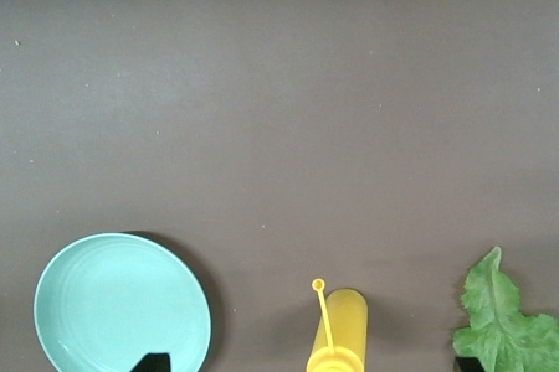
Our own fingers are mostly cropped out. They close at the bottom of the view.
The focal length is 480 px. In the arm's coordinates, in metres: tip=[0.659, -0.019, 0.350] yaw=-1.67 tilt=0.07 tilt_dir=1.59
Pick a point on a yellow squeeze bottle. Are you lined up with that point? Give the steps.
Yellow squeeze bottle: at (336, 365)
Spot straight below the gripper: (358, 208)
Error right in the image: about -0.014 m
Error up in the image: about -0.105 m
Image right, in the arm's axes = (cos(yaw), sin(yaw)) = (cos(-1.67), sin(-1.67)) = (-0.099, -0.995)
Image up, in the arm's axes = (-sin(yaw), cos(yaw)) = (0.995, -0.099)
Move = error right * image right + error up * image up = -0.014 * (-0.099, -0.995) + (-0.105) * (0.995, -0.099) = (-0.103, 0.024) m
New position = tip + move = (0.659, -0.019) + (-0.103, 0.024) = (0.556, 0.005) m
Distance to move = sqrt((-0.103)^2 + 0.024^2) = 0.106 m
Lined up (within 0.02 m)? 0.106 >= 0.02, so no
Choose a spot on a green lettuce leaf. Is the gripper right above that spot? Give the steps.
Green lettuce leaf: at (523, 351)
Spot straight below the gripper: (358, 208)
Error right in the image: about 0.176 m
Error up in the image: about -0.156 m
Image right, in the arm's axes = (cos(yaw), sin(yaw)) = (cos(-1.67), sin(-1.67)) = (-0.099, -0.995)
Image up, in the arm's axes = (-sin(yaw), cos(yaw)) = (0.995, -0.099)
Move = error right * image right + error up * image up = 0.176 * (-0.099, -0.995) + (-0.156) * (0.995, -0.099) = (-0.173, -0.160) m
New position = tip + move = (0.659, -0.019) + (-0.173, -0.160) = (0.486, -0.179) m
Distance to move = sqrt((-0.173)^2 + (-0.160)^2) = 0.236 m
Lined up (within 0.02 m)? 0.236 >= 0.02, so no
